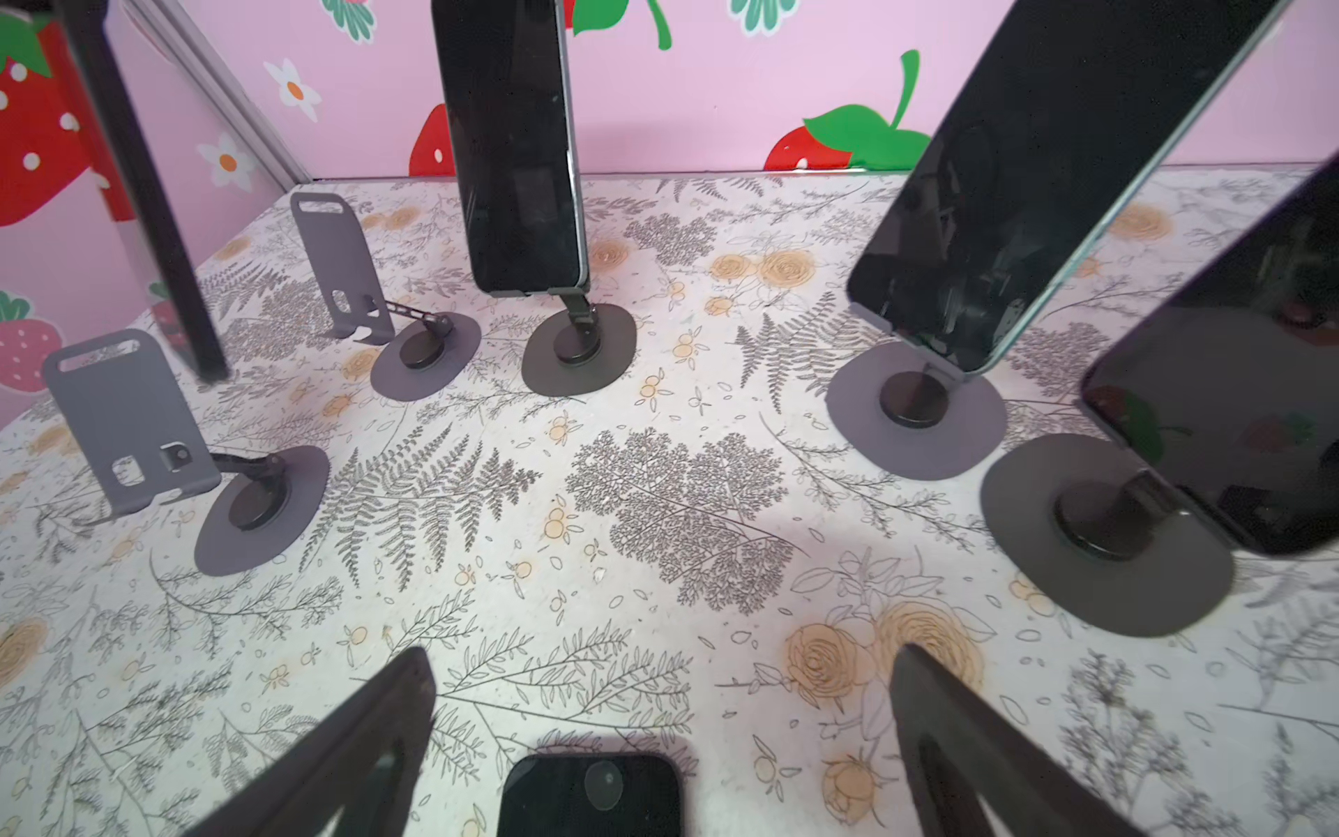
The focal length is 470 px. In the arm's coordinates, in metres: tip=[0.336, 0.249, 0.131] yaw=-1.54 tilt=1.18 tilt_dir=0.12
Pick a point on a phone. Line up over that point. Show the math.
Phone: at (1095, 79)
Going straight down, the gripper lands at: (715, 750)
Error right in the picture ~ 0.154 m
Error up in the picture ~ 0.157 m
Picture right, in the arm's axes = (cos(yaw), sin(yaw)) = (cos(-1.54), sin(-1.54)) = (0.031, -1.000)
Picture up, in the arm's axes = (-sin(yaw), cos(yaw)) = (1.000, 0.031)
Move = error right * picture right + error up * picture up = 0.154 * (0.031, -1.000) + 0.157 * (1.000, 0.031) = (0.162, -0.149) m
Goal = tip + move = (0.336, 0.249) + (0.162, -0.149) = (0.498, 0.100) m
Length of the move = sqrt(0.162**2 + (-0.149)**2) = 0.220 m
Lined up already (within 0.02 m)? 0.220 >= 0.02, so no
